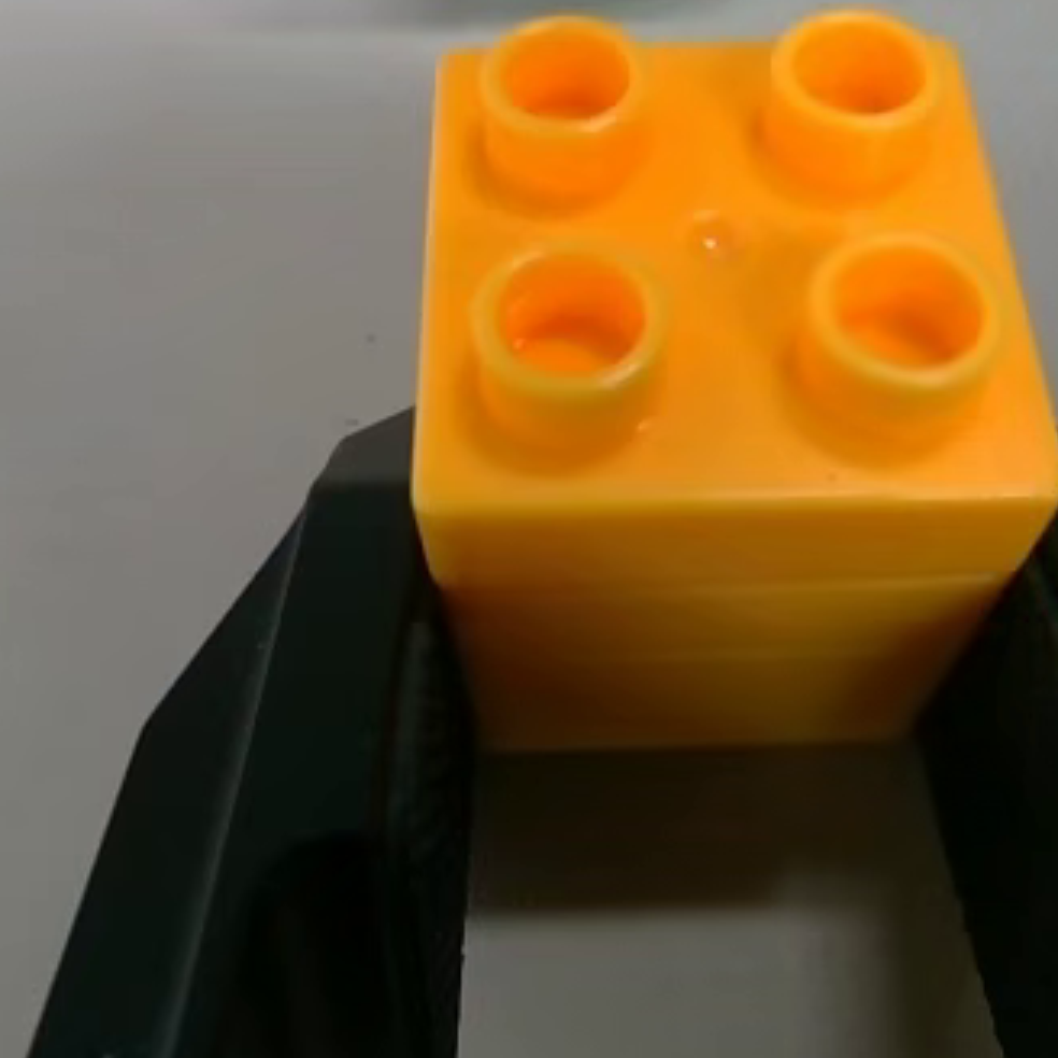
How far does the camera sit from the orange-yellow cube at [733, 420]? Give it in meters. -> 0.065 m
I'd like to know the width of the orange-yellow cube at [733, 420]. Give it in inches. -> 1.3 in
